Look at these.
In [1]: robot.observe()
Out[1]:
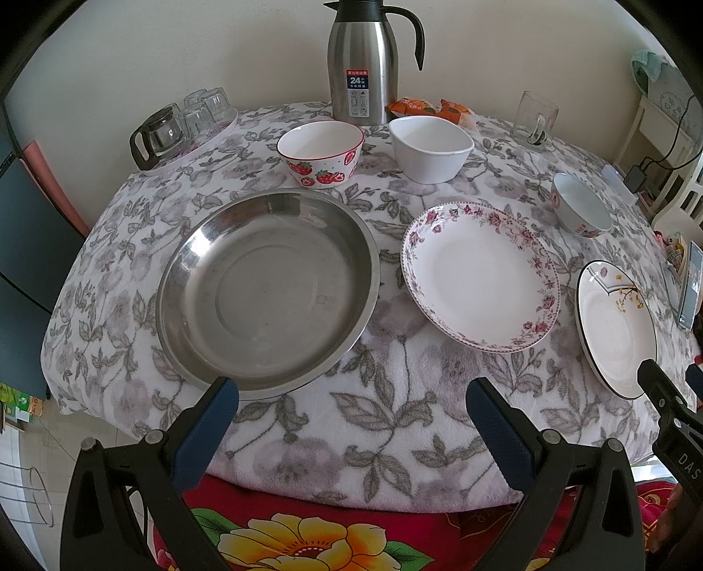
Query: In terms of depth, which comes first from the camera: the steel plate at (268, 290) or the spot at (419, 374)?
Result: The spot at (419, 374).
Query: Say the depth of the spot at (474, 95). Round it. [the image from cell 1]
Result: Roughly 44 centimetres.
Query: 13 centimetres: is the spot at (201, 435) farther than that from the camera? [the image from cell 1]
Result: No.
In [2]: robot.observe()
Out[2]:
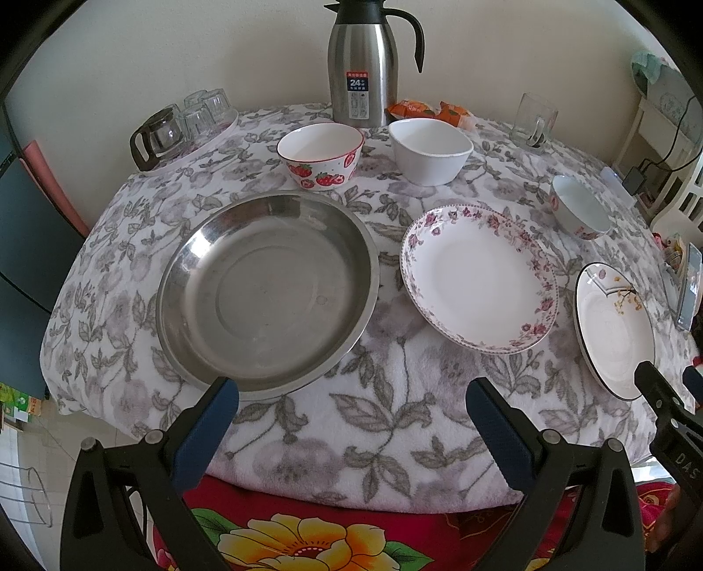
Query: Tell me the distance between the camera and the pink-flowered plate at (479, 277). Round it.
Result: Roughly 27 centimetres.
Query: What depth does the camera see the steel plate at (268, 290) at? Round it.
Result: Roughly 27 centimetres.
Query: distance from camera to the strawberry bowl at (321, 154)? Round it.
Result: Roughly 37 centimetres.
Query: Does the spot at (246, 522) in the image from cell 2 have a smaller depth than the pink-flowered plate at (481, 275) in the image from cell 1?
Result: Yes.
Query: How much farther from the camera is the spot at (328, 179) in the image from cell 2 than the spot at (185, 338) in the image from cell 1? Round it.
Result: 7 centimetres.
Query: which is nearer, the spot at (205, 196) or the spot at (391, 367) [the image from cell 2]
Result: The spot at (391, 367).
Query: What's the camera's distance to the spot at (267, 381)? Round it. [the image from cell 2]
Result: Roughly 22 centimetres.
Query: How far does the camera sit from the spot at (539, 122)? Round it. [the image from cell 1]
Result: Roughly 32 centimetres.
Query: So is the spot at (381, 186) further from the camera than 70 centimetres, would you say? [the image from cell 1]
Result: No.
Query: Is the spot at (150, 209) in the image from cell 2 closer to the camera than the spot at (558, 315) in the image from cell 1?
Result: No.
